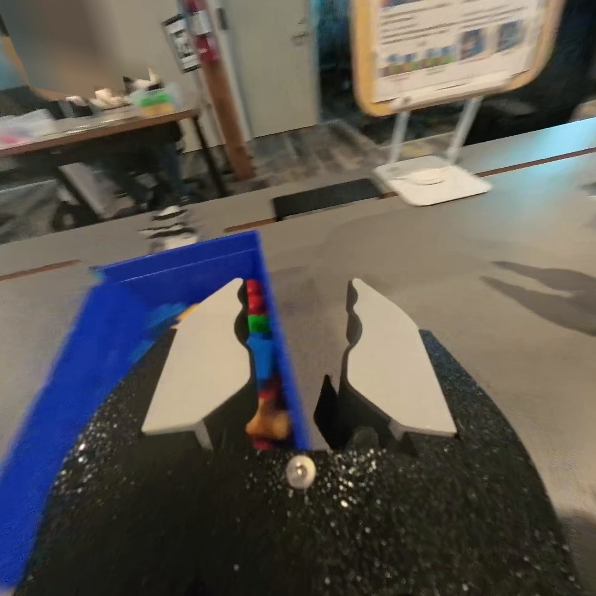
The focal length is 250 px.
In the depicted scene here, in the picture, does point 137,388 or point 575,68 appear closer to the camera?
point 137,388

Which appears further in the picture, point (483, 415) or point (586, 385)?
point (586, 385)

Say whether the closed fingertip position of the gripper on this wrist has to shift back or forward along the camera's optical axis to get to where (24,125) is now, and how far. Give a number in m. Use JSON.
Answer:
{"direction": "forward", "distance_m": 1.270}

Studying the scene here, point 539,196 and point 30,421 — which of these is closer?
point 30,421

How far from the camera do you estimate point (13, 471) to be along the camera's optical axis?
0.579 feet

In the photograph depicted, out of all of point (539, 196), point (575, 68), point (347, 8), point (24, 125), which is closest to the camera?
point (539, 196)

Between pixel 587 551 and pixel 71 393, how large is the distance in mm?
430

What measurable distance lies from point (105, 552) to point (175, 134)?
1.84 meters

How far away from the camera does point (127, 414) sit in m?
0.06

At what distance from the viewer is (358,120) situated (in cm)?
329.1

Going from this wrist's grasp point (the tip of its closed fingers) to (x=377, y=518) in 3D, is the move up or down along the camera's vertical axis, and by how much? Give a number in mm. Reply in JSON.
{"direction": "down", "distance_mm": 48}

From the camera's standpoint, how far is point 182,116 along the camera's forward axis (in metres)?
1.36

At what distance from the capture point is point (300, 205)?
57.6 centimetres

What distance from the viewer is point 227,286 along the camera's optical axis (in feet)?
0.38

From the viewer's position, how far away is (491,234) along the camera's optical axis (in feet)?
1.38

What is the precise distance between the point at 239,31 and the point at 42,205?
2898mm

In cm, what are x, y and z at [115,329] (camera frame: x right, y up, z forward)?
(-22.4, -3.9, 30.7)

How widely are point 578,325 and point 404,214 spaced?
1.006ft

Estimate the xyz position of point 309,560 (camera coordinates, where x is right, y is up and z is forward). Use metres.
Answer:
(0.002, -0.041, 0.039)

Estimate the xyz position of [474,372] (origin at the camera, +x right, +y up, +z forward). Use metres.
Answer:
(0.193, -0.081, 0.274)

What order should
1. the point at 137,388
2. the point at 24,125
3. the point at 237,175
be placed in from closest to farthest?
the point at 137,388 < the point at 24,125 < the point at 237,175

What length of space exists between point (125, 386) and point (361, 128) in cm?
378.8

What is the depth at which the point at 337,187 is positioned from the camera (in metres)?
0.61

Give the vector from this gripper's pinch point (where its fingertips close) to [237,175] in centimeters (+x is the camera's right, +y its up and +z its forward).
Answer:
(-58.8, 119.1, 230.0)

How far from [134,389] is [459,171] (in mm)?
732

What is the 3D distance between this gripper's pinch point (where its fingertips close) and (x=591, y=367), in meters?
0.34

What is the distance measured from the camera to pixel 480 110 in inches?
35.97
